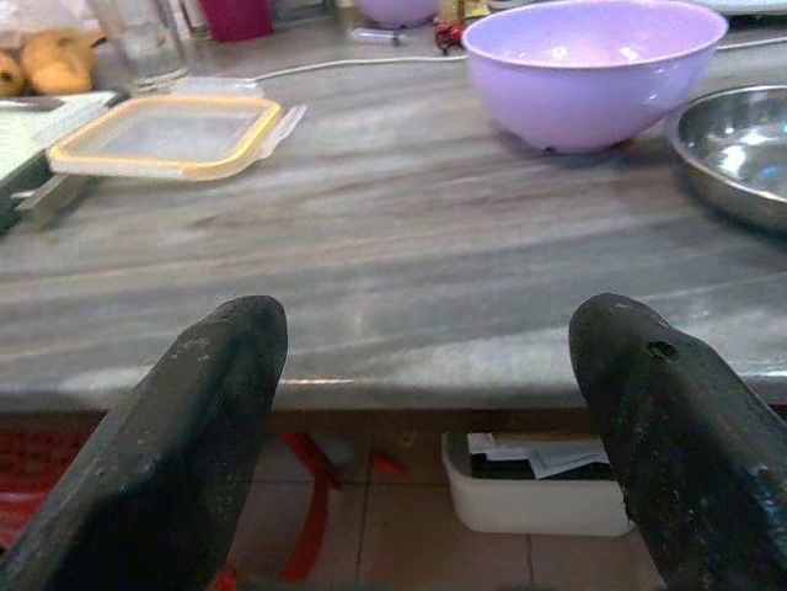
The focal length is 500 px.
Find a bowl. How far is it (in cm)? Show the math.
Position in the image: (574, 74)
Endpoints: (471, 76), (701, 76)
Size in the image = 701 − 471 = 230 px
Real size ≈ 11.8 cm
Depth = focal length × real size ÷ size in the image = 500 × 11.8 ÷ 230 = 25.7 cm
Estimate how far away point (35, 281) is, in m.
0.258
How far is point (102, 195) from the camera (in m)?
0.323
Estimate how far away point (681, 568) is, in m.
0.066
